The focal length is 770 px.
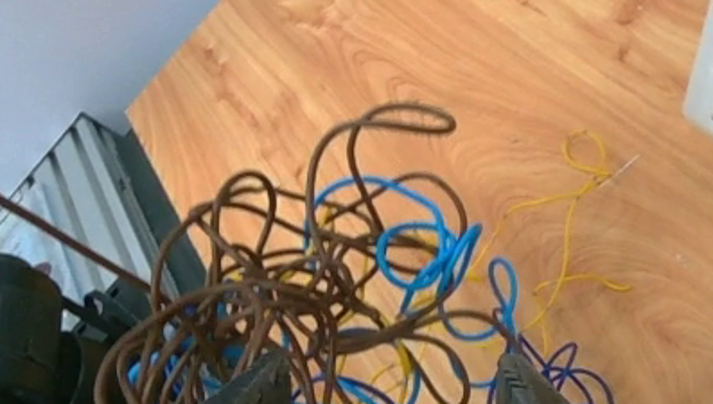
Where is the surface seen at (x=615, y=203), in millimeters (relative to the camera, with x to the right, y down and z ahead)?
(119, 1, 346)

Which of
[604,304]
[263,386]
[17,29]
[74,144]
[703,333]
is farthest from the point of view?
[74,144]

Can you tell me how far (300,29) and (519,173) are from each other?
0.23m

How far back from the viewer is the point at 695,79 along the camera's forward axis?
0.980 feet

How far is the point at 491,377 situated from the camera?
34.5 cm

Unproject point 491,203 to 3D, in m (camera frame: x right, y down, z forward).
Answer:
(0.069, 0.001, 0.389)

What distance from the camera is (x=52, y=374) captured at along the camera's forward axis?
0.39 meters

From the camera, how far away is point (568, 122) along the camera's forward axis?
15.02 inches

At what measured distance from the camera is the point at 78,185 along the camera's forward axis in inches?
25.82

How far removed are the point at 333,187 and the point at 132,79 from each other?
315 millimetres

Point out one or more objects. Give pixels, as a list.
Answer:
- cables (338, 297)

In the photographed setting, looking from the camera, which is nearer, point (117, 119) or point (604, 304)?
point (604, 304)

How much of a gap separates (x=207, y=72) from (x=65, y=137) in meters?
0.17

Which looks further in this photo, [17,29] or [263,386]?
[17,29]

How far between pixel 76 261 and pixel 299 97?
224mm

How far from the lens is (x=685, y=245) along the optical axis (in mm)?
317

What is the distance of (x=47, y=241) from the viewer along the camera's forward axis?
63.9 centimetres

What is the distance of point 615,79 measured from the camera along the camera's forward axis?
37.6 cm
